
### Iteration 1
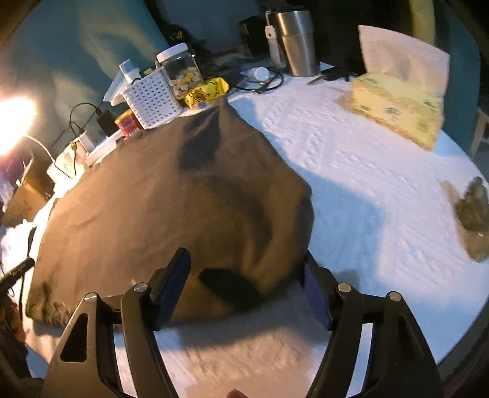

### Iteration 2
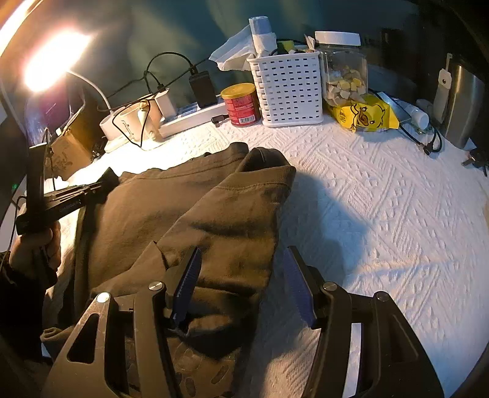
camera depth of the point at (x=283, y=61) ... 18.8 cm
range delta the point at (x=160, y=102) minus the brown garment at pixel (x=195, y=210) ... 14.9 cm
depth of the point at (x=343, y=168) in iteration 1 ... 15.3 cm
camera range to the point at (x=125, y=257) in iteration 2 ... 17.0 cm
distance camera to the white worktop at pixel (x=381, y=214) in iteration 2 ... 14.9 cm
